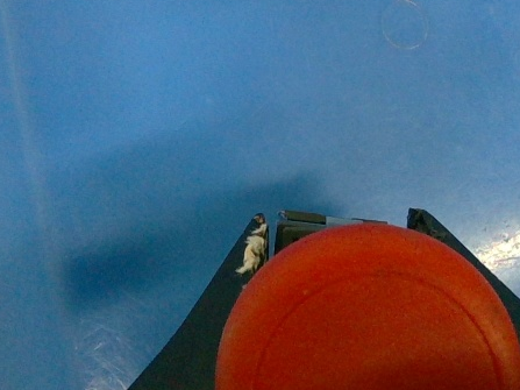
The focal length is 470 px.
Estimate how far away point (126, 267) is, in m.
0.12
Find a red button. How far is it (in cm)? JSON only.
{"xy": [364, 307], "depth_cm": 6.1}
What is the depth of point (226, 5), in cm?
13.3
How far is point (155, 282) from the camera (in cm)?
11.6
